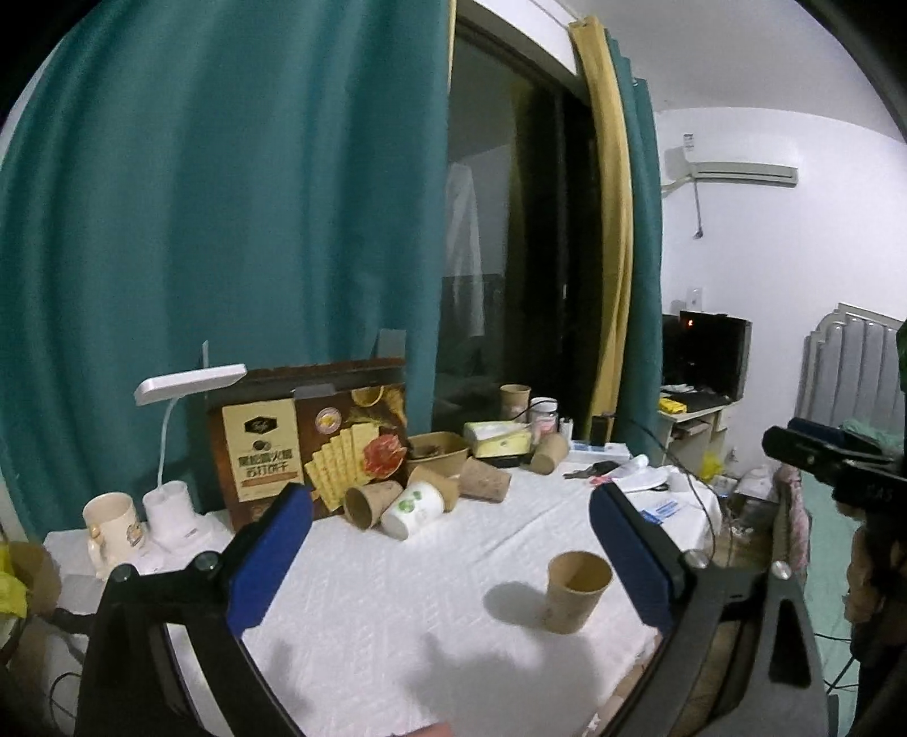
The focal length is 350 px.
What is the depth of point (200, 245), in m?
0.419
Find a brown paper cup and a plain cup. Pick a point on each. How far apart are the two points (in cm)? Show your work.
Brown paper cup: pixel (577, 576), depth ≈ 34.8 cm
Plain cup: pixel (420, 502), depth ≈ 51.5 cm
Offset across the image ≈ 20.1 cm
Depth offset = 51.5 - 34.8 = 16.7 cm
Straight-line distance = √(offset across the image² + depth offset²) = √(20.1² + 16.7²) = 26.1 cm
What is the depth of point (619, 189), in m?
0.997
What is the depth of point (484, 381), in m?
1.573
